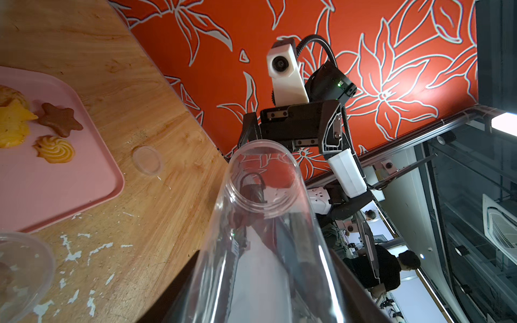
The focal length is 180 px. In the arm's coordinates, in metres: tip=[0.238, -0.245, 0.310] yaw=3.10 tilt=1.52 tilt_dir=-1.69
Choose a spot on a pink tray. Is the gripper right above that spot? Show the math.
Pink tray: at (92, 172)
Going straight down, the gripper lands: below the image
Gap right in the image ~ -0.085 m
Gap up in the image ~ 0.194 m
Image right, in the arm's axes = (cos(yaw), sin(yaw)) = (cos(3.10), sin(3.10)) = (-0.999, 0.042)
Image up, in the arm's axes = (-sin(yaw), cos(yaw)) = (-0.042, -0.999)
Move = gap right * image right + gap up * image up = -0.085 * (-0.999, 0.042) + 0.194 * (-0.042, -0.999) = (0.077, -0.197) m
New position = tip + move = (0.238, -0.245) + (0.077, -0.197) = (0.315, -0.442) m
Distance to move = sqrt(0.077**2 + (-0.197)**2) = 0.212 m
Lined up (within 0.02 m)? 0.212 >= 0.02, so no
